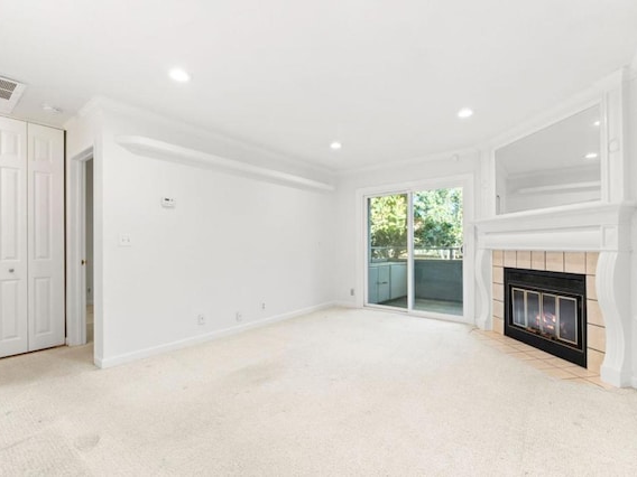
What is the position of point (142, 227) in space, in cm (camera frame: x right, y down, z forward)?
(-173, -11, 334)

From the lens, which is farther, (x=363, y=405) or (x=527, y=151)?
(x=527, y=151)

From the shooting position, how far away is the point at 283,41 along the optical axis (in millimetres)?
2153

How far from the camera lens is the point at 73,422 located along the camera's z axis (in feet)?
6.95

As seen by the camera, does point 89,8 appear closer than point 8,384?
Yes

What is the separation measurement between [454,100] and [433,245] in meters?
2.46

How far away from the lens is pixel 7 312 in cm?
341

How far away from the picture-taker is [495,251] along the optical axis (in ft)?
13.3

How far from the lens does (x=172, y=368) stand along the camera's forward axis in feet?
9.81

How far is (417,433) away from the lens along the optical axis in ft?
6.30

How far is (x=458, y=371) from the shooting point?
2.84m

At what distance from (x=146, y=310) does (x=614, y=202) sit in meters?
4.23

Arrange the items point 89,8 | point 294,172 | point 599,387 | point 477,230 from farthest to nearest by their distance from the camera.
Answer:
point 294,172, point 477,230, point 599,387, point 89,8

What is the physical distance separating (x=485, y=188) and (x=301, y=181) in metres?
2.57

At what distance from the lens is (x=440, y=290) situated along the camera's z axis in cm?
503

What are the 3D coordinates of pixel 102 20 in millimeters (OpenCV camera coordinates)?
(-1259, -1275, 1977)

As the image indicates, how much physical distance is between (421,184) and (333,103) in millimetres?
2379

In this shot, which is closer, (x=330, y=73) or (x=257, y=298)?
(x=330, y=73)

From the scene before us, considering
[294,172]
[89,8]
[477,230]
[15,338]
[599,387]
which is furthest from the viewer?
[294,172]

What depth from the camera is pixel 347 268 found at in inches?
228

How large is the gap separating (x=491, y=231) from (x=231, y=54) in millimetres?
3454

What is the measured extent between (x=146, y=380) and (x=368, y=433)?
74.3 inches

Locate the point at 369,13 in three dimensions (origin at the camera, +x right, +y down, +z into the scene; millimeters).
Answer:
(293, -1280, 1876)
